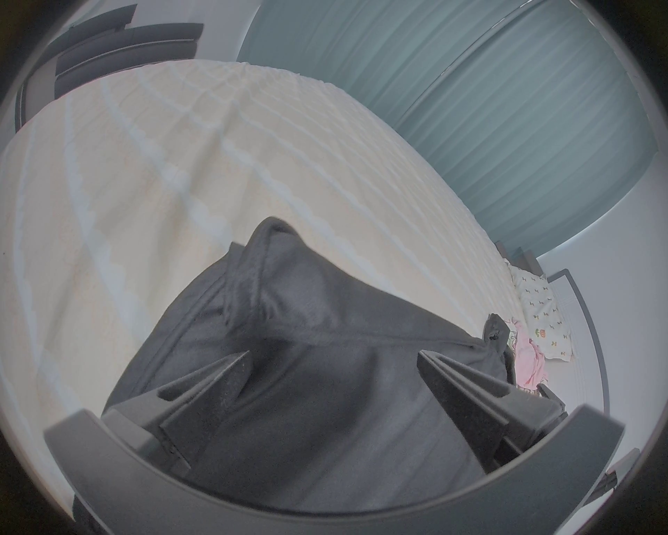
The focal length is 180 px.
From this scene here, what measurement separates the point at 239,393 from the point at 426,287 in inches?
8.99

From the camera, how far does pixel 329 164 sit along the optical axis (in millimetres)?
232

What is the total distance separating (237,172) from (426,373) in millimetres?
205

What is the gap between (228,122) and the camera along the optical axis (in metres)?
0.17

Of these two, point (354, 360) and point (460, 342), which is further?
point (460, 342)

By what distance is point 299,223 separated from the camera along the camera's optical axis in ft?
0.51

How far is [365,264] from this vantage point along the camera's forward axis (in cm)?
17.7

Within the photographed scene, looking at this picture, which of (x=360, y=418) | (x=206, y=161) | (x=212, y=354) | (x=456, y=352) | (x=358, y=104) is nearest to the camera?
(x=212, y=354)

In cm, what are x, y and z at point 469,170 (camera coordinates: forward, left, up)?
(101.4, -98.1, 69.9)

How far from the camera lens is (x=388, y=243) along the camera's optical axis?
0.713 ft

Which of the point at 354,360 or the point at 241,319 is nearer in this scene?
the point at 241,319

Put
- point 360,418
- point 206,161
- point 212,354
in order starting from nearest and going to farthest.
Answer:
point 212,354 → point 360,418 → point 206,161

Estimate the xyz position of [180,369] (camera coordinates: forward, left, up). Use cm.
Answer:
(6.5, 7.6, -5.1)

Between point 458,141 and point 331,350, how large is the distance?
1.50 metres

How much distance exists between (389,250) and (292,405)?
0.18m

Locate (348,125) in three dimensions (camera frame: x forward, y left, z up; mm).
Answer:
(389, -38, 364)

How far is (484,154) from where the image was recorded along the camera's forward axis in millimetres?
889

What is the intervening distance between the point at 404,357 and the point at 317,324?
0.09 meters

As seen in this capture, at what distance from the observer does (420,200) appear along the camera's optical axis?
0.38 metres

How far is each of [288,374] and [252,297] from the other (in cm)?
5.0

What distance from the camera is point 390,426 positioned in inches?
4.21

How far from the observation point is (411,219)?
0.962 feet

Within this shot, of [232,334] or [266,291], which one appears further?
[266,291]
